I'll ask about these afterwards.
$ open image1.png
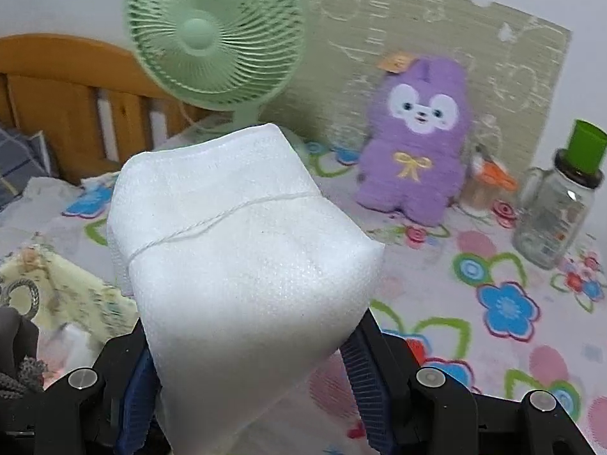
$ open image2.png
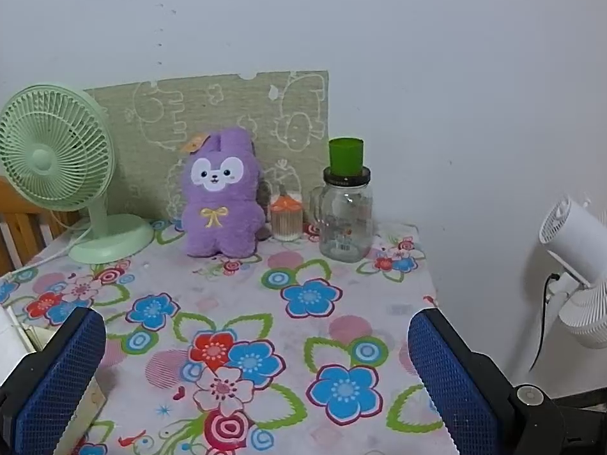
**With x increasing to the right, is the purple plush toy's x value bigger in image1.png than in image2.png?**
yes

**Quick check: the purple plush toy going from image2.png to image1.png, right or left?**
right

